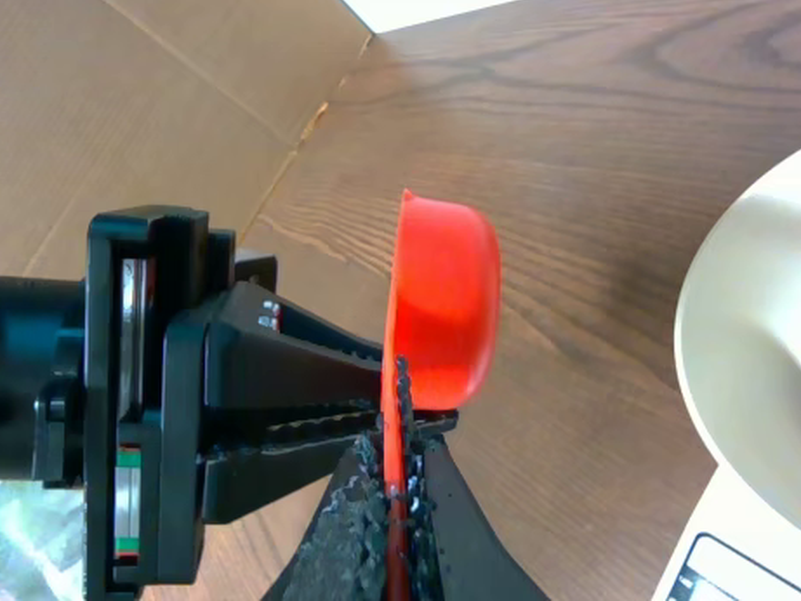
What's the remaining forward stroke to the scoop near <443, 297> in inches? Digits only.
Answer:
2.4
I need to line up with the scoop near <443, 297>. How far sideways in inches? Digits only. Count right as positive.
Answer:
0.7
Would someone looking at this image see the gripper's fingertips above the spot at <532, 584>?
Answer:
yes
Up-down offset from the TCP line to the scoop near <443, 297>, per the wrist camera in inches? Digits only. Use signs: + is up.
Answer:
0.3
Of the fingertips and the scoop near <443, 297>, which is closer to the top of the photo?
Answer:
the scoop near <443, 297>
